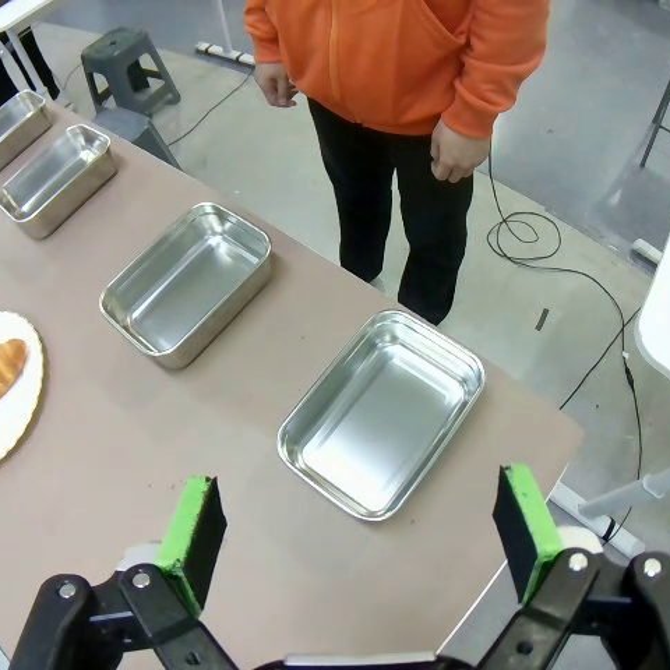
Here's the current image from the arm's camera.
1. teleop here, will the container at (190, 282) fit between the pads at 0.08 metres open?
no
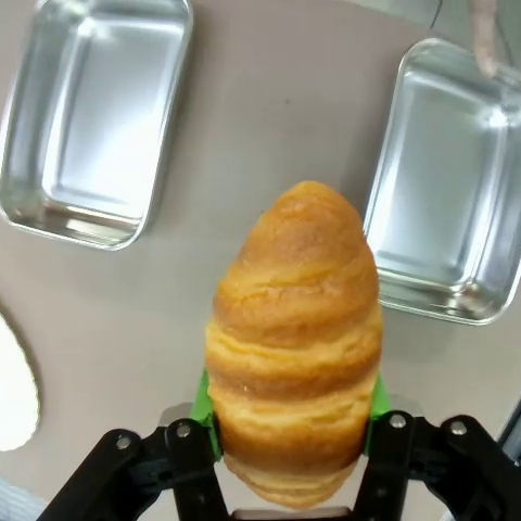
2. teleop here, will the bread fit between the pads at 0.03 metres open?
no
